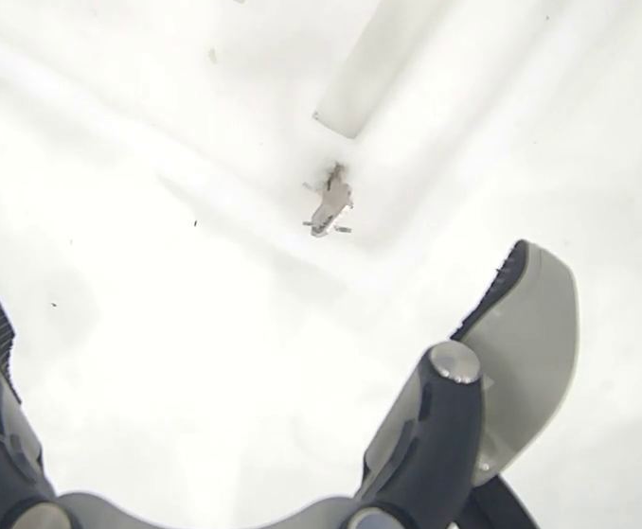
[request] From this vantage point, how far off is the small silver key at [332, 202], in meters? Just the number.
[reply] 0.203
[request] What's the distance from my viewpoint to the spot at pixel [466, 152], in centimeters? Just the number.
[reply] 19.4
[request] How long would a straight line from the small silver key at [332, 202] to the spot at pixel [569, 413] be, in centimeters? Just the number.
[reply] 19.7
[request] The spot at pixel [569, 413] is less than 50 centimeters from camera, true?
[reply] Yes
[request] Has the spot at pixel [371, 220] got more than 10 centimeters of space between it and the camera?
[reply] Yes
